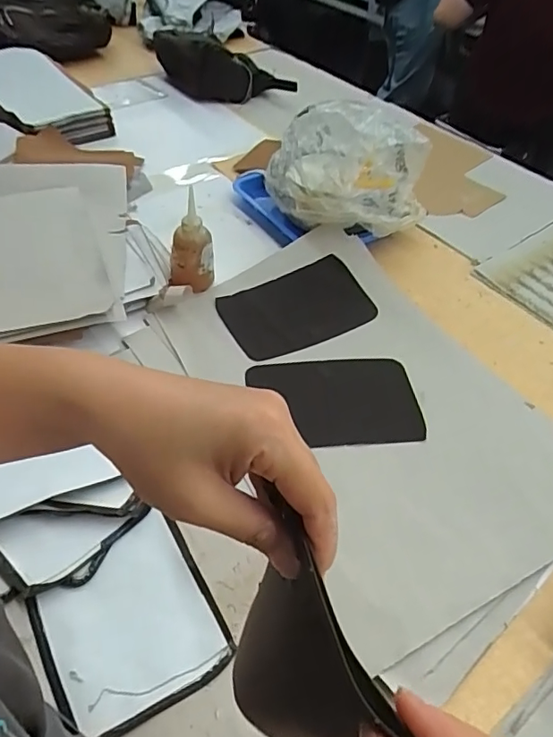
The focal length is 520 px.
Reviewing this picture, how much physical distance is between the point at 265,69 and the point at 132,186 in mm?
423

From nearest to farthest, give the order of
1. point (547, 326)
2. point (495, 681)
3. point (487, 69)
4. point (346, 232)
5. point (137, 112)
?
point (495, 681), point (547, 326), point (346, 232), point (137, 112), point (487, 69)

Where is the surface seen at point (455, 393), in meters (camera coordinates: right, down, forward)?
(0.241, 0.033, 0.706)

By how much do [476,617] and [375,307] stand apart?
435 millimetres

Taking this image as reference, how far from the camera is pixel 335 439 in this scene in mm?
653

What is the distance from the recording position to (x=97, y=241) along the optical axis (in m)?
0.861

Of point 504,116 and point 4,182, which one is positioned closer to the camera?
point 4,182

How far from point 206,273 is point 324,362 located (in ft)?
0.744

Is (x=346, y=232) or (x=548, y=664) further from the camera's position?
(x=346, y=232)

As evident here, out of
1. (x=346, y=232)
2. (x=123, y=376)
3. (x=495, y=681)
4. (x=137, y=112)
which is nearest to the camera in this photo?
(x=123, y=376)

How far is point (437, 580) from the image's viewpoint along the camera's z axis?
1.791ft

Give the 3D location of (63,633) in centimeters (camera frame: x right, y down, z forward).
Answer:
(-19.5, 24.3, 48.1)

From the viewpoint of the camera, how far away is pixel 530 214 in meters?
0.939

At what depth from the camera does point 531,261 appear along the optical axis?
865 millimetres

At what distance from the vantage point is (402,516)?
59.2 centimetres

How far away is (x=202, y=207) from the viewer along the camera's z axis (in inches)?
37.56

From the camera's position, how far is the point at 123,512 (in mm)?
557

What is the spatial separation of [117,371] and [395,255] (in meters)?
0.710

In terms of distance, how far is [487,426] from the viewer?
67.4cm

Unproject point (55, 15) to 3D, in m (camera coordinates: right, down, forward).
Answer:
(-0.521, -0.830, 1.234)

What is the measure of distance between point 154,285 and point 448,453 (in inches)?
18.39

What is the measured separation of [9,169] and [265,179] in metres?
0.450
